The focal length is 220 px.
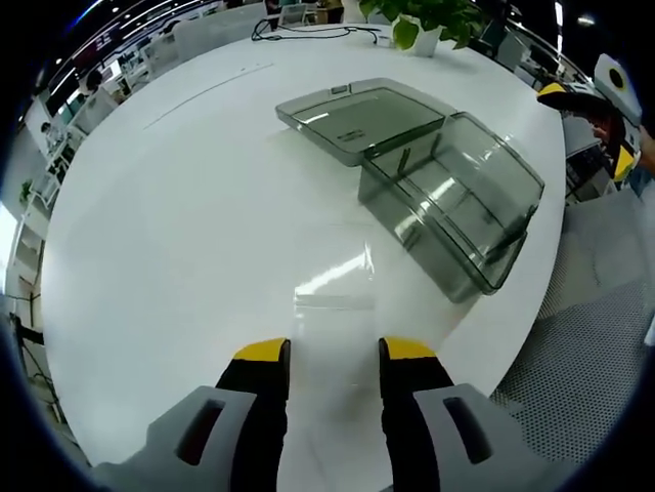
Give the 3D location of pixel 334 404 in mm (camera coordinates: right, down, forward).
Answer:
(1, 98, 106)

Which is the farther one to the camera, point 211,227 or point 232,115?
point 232,115

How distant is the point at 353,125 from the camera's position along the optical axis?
0.555ft

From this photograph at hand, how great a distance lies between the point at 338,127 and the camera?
6.58 inches

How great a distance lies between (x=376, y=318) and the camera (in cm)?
12.9

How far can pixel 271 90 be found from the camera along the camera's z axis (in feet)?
0.828

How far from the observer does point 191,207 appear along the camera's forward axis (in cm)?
16.3

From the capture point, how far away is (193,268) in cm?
14.0

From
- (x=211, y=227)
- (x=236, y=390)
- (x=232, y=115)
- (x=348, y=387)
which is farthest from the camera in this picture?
(x=232, y=115)

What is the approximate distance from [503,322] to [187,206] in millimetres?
289

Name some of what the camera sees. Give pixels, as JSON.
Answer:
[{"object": "clear divider", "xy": [334, 285]}]

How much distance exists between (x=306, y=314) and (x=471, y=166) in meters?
0.221

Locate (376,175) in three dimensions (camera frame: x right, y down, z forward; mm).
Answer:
(26, -41, 122)

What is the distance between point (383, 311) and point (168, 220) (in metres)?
0.198

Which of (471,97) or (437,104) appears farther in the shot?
(471,97)

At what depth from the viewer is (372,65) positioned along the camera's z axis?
1.027ft

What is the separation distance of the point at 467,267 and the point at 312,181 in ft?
0.434

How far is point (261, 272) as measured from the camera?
0.140 metres
